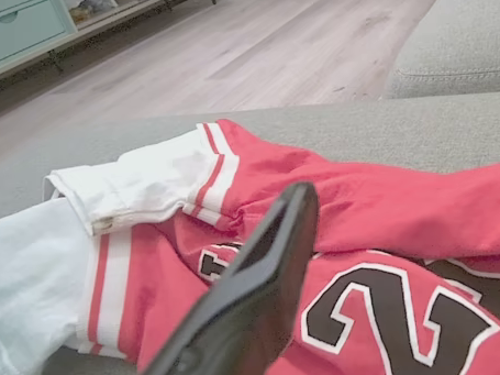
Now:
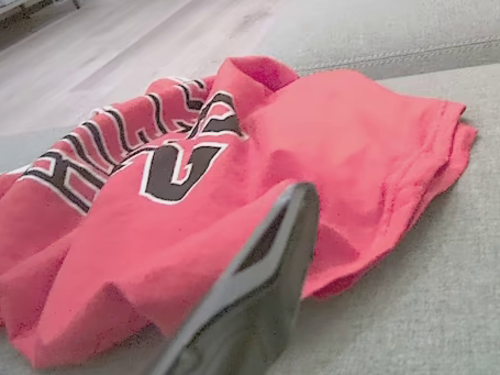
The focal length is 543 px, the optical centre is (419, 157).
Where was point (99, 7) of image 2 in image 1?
[233, 3]
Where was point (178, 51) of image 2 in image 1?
[304, 48]
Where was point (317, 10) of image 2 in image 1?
[463, 17]
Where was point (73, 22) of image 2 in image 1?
[209, 16]
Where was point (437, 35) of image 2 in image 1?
out of view
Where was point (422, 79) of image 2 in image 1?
out of view
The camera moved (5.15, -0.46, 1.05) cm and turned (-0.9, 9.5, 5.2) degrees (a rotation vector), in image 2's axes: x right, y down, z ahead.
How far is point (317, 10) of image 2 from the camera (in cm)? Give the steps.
In image 1: (463, 17)
Lens distortion: small
With the camera's turn undone = (463, 17) rotated by (0.9, -9.5, -5.2) degrees = (360, 8)
Disparity in x = 360 − 317 = 43 px
Pixels from centre = 360 − 419 = -59 px
Depth = (focal length × move right − pixels from centre × move ahead) ÷ disparity = (543 × 5.15 − (-59) × 1.05) ÷ 43 = (2796.45 − (-61.95)) ÷ 43 = 2858.4 ÷ 43 = 66.5 cm
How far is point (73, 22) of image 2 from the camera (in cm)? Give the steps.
In image 1: (209, 16)
Lens distortion: small
With the camera's turn undone = (209, 16) rotated by (0.9, -9.5, -5.2) degrees = (82, 20)
Disparity in x = 82 − 73 = 9 px, too small to triangulate
Estimated depth ≈ 252.0 cm
